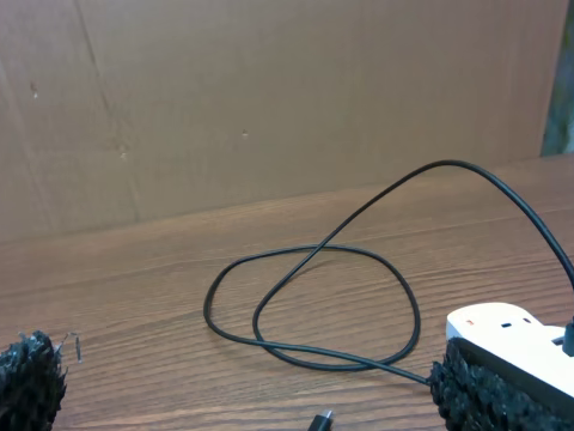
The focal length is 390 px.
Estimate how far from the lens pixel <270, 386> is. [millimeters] 305 mm.
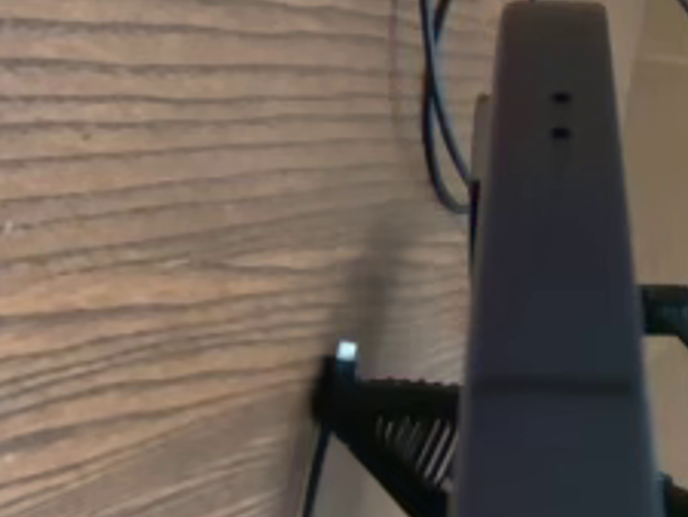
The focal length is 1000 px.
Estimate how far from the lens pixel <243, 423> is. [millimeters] 351 mm.
